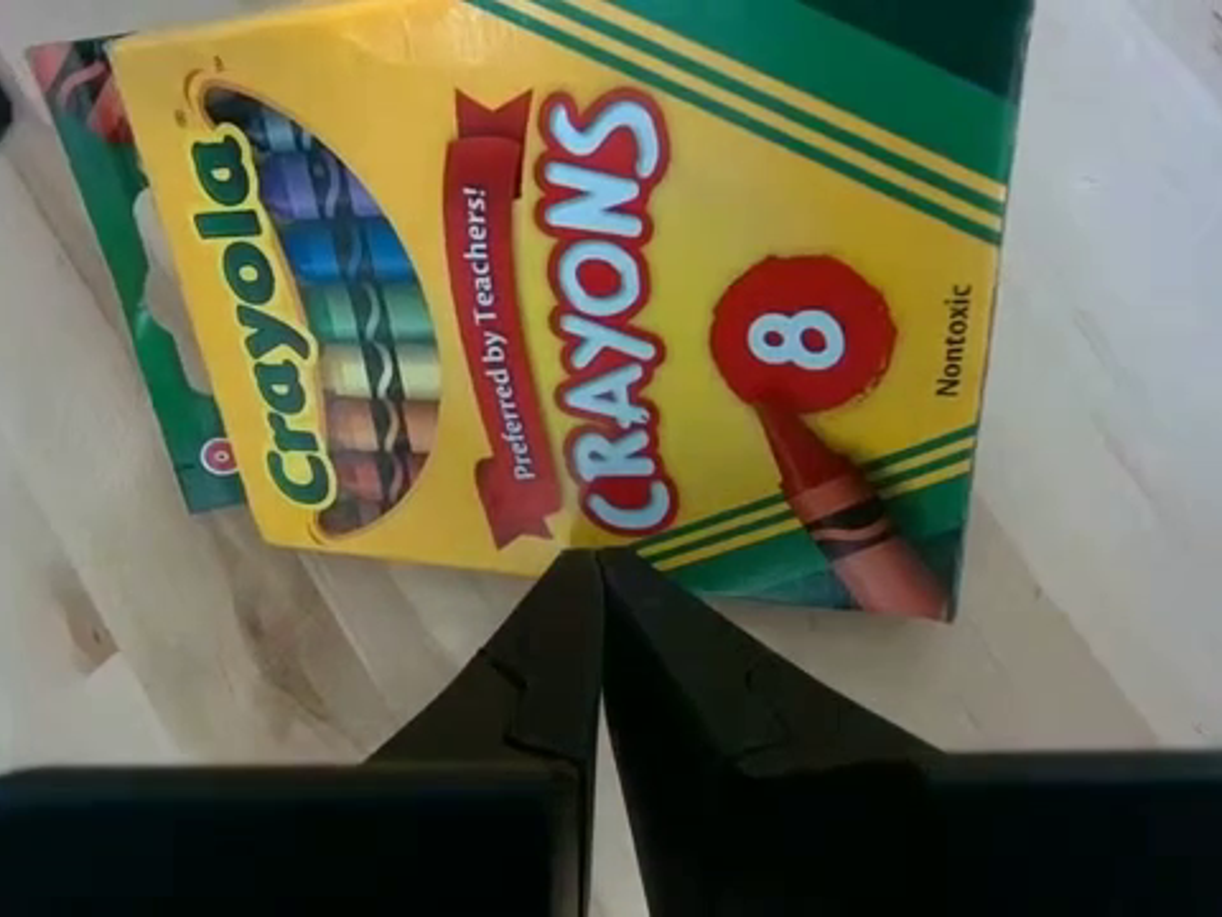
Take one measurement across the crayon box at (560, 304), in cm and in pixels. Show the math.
Physical size: about 9.2 cm
Opposite edges: (187, 304), (991, 304)
Size in pixels = 991 - 187 = 804 px
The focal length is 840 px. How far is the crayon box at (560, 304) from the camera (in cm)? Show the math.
Depth = focal length * physical size / size in pixels = 840 * 9.2 / 804 = 9.6 cm
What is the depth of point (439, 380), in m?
0.101
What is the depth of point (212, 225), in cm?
10.0
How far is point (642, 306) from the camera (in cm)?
9.0
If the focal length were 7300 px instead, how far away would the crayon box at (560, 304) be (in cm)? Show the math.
Depth = focal length * physical size / size in pixels = 7300 * 9.2 / 804 = 83.5 cm
